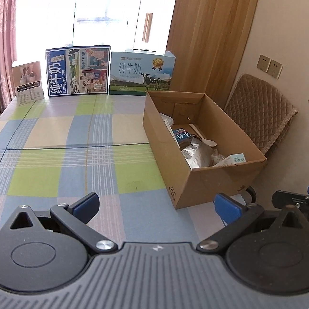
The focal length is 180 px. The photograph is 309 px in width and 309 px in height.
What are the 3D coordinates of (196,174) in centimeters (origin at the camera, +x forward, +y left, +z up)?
(30.7, -7.3, -3.4)

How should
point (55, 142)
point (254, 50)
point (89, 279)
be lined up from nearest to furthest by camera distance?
1. point (89, 279)
2. point (55, 142)
3. point (254, 50)

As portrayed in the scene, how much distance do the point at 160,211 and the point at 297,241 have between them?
0.34m

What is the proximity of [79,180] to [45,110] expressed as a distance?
0.39m

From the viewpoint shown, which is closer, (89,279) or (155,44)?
(89,279)

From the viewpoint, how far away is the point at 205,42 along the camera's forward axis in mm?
768

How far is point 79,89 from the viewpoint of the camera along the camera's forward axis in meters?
0.69

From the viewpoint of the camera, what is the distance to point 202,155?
1.292 ft

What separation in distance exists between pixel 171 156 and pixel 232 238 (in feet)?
0.99

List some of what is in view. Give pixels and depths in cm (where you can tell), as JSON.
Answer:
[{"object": "small white box", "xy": [29, 82], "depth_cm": 56.5}, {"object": "silver foil bag", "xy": [196, 155], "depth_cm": 39.0}, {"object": "white spoon", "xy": [204, 140]}, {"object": "open cardboard box", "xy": [217, 188], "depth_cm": 36.9}, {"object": "quilted chair", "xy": [263, 119], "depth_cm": 74.2}, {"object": "blue carton", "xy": [183, 138], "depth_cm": 49.4}]

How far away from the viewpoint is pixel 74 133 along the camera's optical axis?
528 millimetres

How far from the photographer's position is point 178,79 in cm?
88.8

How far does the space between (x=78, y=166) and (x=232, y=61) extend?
0.96 metres

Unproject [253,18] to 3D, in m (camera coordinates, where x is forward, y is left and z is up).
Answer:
(0.680, -0.552, 0.766)

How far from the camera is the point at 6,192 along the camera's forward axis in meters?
0.33

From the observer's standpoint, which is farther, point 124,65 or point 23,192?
point 124,65

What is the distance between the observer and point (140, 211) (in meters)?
0.37

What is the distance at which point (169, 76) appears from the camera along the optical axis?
71.9 centimetres
